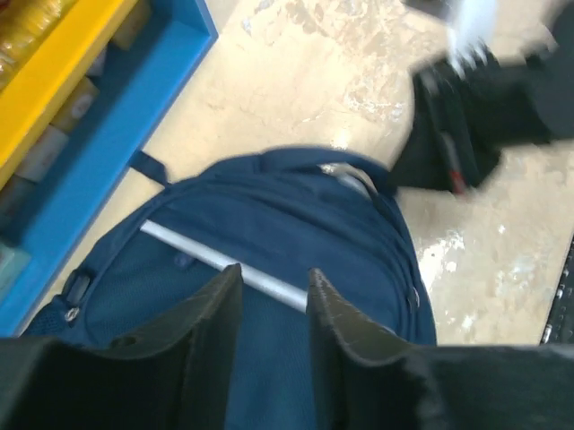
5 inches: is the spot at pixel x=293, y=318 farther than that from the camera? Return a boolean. true
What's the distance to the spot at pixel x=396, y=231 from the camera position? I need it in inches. 12.5 inches
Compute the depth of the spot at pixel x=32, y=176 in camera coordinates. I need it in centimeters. 41.2 centimeters
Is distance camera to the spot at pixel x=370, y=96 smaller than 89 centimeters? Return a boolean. true
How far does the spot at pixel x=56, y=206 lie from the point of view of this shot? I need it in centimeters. 41.7 centimeters
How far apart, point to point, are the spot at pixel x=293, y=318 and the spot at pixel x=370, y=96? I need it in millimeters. 293 millimeters
